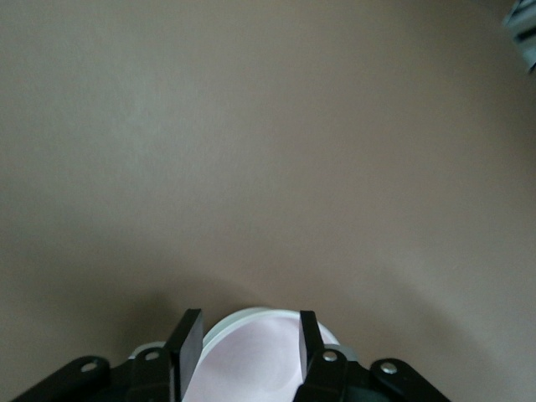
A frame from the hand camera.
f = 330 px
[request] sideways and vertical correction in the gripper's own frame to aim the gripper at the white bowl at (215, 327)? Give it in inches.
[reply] left 1.2 inches; down 1.4 inches
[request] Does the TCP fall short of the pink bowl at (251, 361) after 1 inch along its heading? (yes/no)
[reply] yes
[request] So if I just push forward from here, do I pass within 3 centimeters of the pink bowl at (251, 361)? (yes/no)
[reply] no
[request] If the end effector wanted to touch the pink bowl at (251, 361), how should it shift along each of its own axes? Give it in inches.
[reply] left 0.2 inches; down 2.6 inches; forward 3.2 inches
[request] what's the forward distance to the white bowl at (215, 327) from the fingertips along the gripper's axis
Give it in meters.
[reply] 0.072 meters
